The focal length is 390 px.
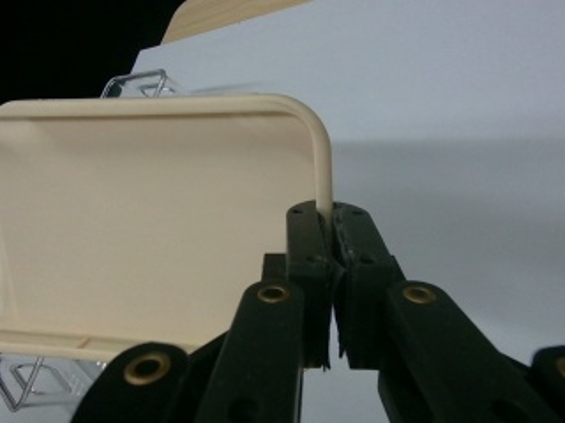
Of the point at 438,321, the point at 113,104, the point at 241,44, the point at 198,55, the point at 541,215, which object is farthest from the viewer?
the point at 198,55

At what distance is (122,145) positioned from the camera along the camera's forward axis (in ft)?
0.33

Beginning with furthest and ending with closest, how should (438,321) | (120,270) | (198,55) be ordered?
(198,55), (120,270), (438,321)

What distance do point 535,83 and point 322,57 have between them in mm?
154

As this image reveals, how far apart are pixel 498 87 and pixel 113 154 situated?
19.4 centimetres

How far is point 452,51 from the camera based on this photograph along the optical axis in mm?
225

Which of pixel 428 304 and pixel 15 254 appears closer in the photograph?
pixel 428 304

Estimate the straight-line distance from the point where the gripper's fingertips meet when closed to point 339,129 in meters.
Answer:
0.16

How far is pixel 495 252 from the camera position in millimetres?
175

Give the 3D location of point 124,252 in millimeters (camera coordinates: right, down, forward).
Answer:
(-47, 12, 115)

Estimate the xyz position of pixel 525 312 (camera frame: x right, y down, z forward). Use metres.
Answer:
(0.104, 0.043, 0.160)

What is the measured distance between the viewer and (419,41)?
244 millimetres

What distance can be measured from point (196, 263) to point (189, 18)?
49.1 cm

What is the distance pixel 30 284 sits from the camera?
0.421 ft

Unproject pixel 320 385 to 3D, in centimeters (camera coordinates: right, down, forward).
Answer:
(2.1, 9.4, 20.6)

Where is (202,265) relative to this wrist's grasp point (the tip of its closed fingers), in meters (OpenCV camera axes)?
(-0.036, 0.010, 0.003)

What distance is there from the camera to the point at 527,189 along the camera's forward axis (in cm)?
17.6

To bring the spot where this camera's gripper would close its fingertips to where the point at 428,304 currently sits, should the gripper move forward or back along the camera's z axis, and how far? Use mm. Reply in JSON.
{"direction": "back", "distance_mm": 43}

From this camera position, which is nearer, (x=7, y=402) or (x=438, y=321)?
(x=438, y=321)

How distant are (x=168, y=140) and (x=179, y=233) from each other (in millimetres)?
28

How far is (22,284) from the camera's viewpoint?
0.424 feet

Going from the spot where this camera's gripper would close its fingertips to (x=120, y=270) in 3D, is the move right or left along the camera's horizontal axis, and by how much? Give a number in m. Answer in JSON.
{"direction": "left", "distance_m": 0.061}

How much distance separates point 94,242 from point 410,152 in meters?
0.17

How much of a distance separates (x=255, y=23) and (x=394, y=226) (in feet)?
0.87

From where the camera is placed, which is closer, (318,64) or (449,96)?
(449,96)

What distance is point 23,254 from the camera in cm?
12.4

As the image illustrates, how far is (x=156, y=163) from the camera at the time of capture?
102 mm
